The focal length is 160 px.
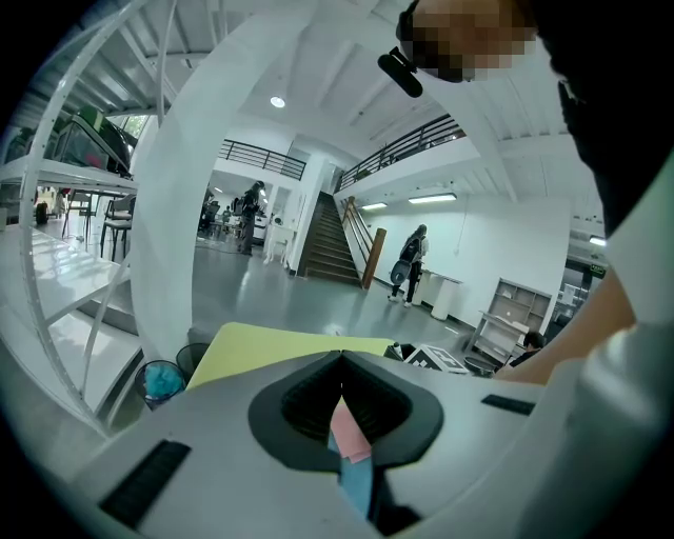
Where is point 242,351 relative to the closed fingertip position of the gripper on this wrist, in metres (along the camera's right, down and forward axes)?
(-0.248, 0.142, 0.228)

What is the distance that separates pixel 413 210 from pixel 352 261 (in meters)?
2.108

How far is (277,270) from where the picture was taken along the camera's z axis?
2558mm

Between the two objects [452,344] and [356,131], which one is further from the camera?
[356,131]

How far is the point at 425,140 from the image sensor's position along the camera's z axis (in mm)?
2397

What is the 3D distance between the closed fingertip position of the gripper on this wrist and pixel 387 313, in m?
2.126

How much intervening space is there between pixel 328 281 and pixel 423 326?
167.6 centimetres

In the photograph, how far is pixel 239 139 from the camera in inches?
171.73

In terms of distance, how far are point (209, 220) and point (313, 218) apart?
372.5cm

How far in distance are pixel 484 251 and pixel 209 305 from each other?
378.6cm

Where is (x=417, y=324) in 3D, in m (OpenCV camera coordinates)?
(1.025, 0.692, 1.929)

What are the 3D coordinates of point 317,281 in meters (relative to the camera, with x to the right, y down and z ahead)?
(-0.363, 0.154, 2.608)

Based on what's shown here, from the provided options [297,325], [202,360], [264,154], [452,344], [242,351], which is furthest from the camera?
[264,154]

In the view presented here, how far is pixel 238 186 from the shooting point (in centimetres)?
511.5

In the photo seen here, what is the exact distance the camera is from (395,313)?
214.9cm

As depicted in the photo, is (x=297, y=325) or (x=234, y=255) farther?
(x=234, y=255)

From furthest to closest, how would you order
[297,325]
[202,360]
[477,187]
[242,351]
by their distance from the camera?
[477,187], [297,325], [242,351], [202,360]

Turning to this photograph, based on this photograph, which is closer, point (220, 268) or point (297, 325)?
point (297, 325)

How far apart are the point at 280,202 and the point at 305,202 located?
3633 millimetres

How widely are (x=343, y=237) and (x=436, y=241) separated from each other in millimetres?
2247

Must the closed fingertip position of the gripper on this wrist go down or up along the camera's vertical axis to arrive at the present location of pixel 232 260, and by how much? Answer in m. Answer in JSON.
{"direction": "up", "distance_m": 0.242}

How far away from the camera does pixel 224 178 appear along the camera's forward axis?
15.684 ft

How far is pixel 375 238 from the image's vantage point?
3.003 meters

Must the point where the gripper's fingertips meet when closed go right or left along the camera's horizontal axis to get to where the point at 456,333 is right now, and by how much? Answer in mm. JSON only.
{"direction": "right", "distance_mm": 1713}

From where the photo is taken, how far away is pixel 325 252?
3.314m

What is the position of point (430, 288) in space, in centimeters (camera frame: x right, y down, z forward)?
(187.3, 34.6, 304.5)

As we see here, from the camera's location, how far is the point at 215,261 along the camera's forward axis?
1981 mm
